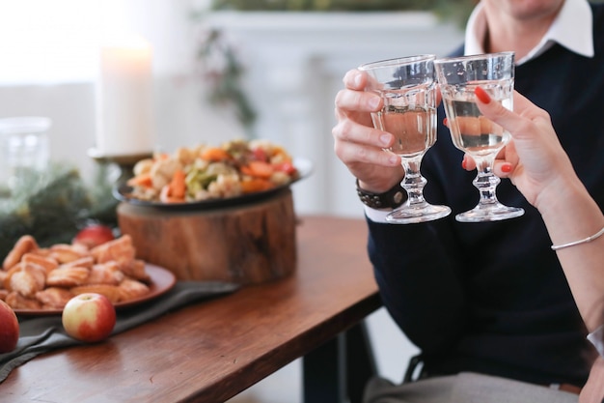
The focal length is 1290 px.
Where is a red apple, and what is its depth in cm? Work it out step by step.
Position in the image: (89, 317)
Endpoints: (61, 318), (115, 316)
Size in the image = √((115 - 61)² + (318 - 316)²) = 54 px
True size ≈ 5.9 cm
Depth = focal length · true size / size in the image = 1290 · 5.9 / 54 = 140.9 cm
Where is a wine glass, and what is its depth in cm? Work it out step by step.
Position in the image: (477, 124)
Endpoints: (471, 56), (488, 220)
Size in the image = √((488 - 471)² + (220 - 56)²) = 165 px
True size ≈ 17.0 cm
Depth = focal length · true size / size in the image = 1290 · 17.0 / 165 = 132.9 cm
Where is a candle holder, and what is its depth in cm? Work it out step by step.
Position in the image: (120, 161)
Endpoints: (88, 156), (150, 158)
Size in the image = √((150 - 88)² + (158 - 156)²) = 62 px
True size ≈ 8.8 cm
Depth = focal length · true size / size in the image = 1290 · 8.8 / 62 = 183.1 cm
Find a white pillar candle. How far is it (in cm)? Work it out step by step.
Position in the image: (124, 100)
Endpoints: (123, 155), (127, 42)
Size in the image = √((127 - 123)² + (155 - 42)²) = 113 px
True size ≈ 16.1 cm
Depth = focal length · true size / size in the image = 1290 · 16.1 / 113 = 183.8 cm
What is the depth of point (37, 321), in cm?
145.6
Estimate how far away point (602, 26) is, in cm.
164.2
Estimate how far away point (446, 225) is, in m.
1.64
